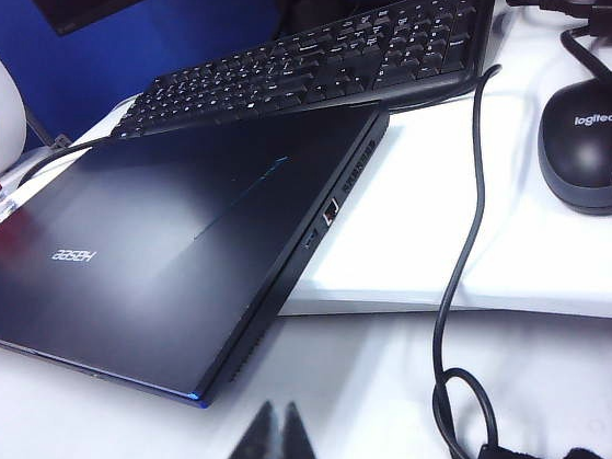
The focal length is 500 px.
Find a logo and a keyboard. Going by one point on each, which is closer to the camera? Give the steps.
Logo: at (599, 117), depth ≈ 22.7 cm
Keyboard: at (414, 50), depth ≈ 41.1 cm
Compare the depths: 22.7 < 41.1
Closer: logo
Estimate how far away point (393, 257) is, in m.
0.262
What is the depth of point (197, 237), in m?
0.305
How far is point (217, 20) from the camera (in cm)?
67.5
